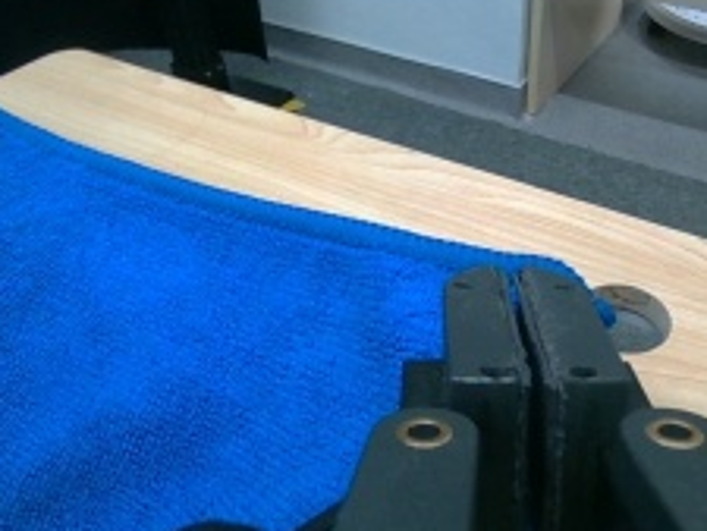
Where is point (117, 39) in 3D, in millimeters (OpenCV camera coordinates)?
(-530, -518, 1657)

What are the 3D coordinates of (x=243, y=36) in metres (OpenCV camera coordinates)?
(-0.262, -0.565, 1.744)

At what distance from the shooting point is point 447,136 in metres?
1.560

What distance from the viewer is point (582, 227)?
1.310 feet

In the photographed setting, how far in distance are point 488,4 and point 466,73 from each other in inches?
7.44

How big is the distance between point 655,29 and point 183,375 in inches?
80.74

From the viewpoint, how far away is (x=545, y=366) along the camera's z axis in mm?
78

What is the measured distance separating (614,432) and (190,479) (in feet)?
0.252

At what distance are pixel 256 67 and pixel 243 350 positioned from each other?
6.156ft

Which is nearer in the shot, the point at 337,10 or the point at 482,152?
the point at 482,152

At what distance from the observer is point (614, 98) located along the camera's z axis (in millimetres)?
1610

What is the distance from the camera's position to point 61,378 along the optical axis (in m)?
0.142

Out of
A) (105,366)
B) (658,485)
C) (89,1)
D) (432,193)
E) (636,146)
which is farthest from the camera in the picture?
(89,1)

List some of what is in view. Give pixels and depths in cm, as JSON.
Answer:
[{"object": "cloth", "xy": [67, 359], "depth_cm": 14.5}]

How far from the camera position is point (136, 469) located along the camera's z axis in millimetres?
123

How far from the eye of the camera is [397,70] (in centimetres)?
175.4

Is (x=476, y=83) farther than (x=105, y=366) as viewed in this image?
Yes

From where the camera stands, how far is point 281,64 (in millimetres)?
1919
